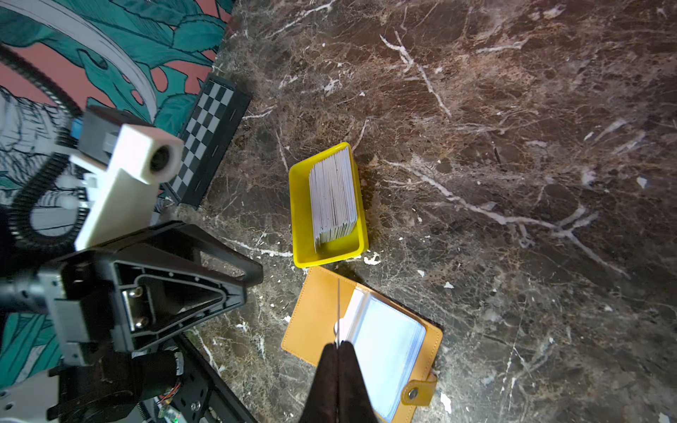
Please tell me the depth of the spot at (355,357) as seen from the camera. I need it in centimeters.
7.9
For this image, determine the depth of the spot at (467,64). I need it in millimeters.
273
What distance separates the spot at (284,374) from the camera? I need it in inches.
12.6
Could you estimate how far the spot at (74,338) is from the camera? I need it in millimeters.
140
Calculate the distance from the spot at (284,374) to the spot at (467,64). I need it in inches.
16.8
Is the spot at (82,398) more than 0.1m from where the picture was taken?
yep
